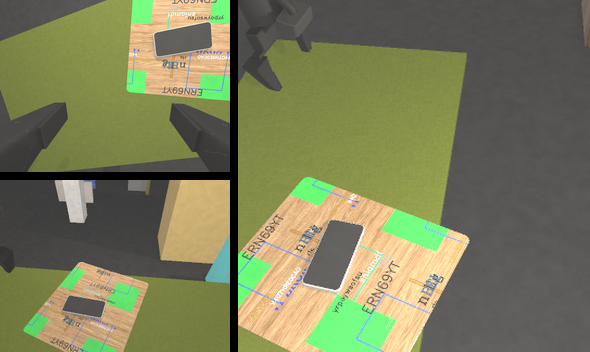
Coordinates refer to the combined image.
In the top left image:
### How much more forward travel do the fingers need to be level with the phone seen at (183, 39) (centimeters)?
26.3 centimeters forward.

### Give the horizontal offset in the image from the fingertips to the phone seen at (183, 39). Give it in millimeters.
For the phone seen at (183, 39): 174 millimeters right.

